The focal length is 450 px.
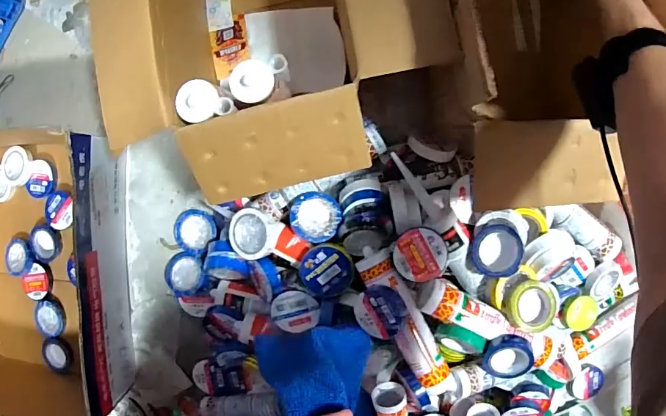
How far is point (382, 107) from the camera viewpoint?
64.3 centimetres

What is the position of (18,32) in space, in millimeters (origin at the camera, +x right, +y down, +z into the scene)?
(-617, -354, 678)

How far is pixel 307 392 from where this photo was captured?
29.1 centimetres

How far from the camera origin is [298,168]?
1.590 feet

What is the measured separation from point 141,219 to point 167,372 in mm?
265

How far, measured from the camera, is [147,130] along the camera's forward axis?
18.23 inches

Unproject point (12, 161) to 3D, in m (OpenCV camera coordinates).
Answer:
(-0.574, -0.093, 0.659)

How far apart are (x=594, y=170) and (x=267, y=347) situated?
1.299 feet

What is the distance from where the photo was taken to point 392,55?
1.368ft

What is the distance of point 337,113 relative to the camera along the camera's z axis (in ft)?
1.473

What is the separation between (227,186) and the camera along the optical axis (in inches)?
19.59

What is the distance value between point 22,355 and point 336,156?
749 millimetres

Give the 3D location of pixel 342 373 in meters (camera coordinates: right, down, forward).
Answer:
(0.007, 0.123, 0.320)

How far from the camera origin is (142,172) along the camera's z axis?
699 millimetres

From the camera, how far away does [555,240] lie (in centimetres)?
56.2

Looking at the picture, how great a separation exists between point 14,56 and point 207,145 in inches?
22.84
